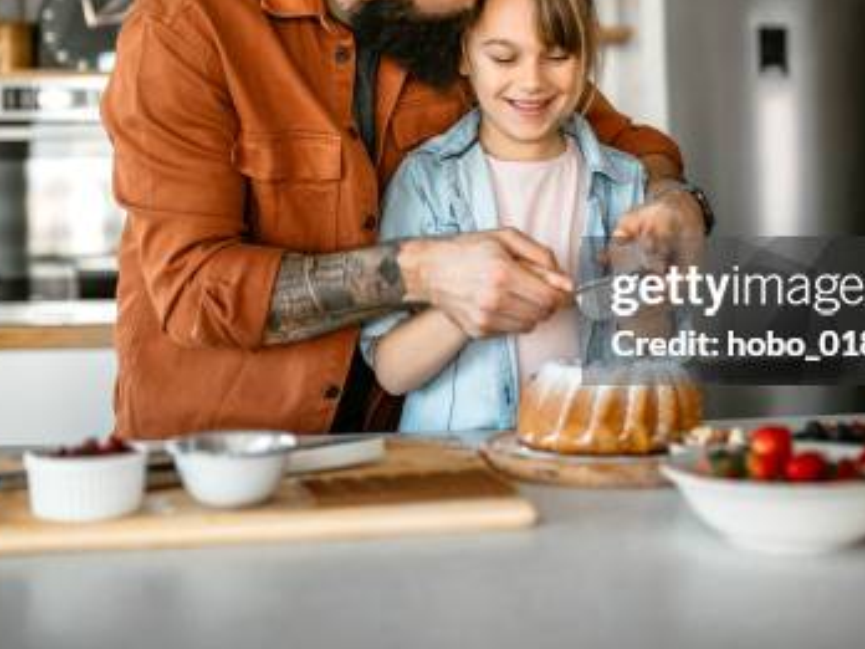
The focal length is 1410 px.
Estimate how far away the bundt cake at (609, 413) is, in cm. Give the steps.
Opposite edges: (518, 408), (703, 408)
Physical size ≈ 20.6 cm
Size in pixels = 703 − 518 = 185 px
Depth = focal length × physical size / size in pixels = 1410 × 20.6 / 185 = 157.0 cm
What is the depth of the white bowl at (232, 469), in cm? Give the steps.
Opposite edges: (166, 448), (298, 444)
Physical size ≈ 12.3 cm
Size in pixels = √((298 − 166)² + (448 − 444)²) = 132 px
Depth = focal length × physical size / size in pixels = 1410 × 12.3 / 132 = 131.4 cm
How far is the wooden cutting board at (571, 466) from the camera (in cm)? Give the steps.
Opposite edges: (480, 452), (665, 480)
Physical size ≈ 19.9 cm
Size in pixels = √((665 − 480)² + (480 − 452)²) = 187 px
Depth = focal length × physical size / size in pixels = 1410 × 19.9 / 187 = 150.0 cm
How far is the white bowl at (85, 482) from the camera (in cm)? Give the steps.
Opposite edges: (26, 488), (145, 486)
Physical size ≈ 10.8 cm
Size in pixels = √((145 − 26)² + (488 − 486)²) = 119 px
Depth = focal length × physical size / size in pixels = 1410 × 10.8 / 119 = 128.0 cm
